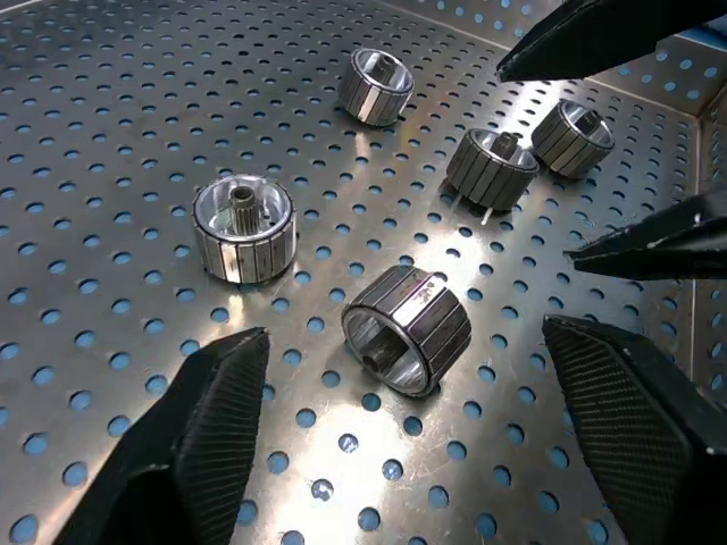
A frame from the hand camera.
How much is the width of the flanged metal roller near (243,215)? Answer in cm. 3.3 centimeters
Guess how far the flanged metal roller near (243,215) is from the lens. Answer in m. 0.153 meters
